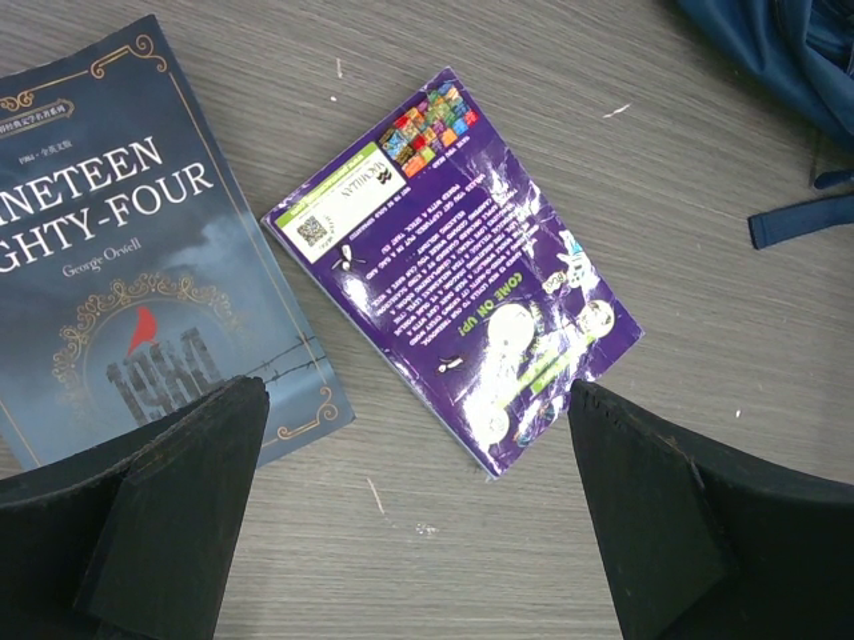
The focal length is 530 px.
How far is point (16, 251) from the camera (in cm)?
22.7
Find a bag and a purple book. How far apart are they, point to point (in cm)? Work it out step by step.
Bag: pixel (793, 43), depth ~ 32.0 cm
Purple book: pixel (424, 230), depth ~ 28.3 cm
Gap in the image plane ~ 25.8 cm
Depth gap = 32.0 - 28.3 = 3.7 cm
Straight-line distance = sqrt(gap in the image plane**2 + depth gap**2) = sqrt(25.8**2 + 3.7**2) = 26.1 cm
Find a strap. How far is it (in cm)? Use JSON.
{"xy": [787, 223], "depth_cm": 39.8}
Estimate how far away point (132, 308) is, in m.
0.241
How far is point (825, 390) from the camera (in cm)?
42.0
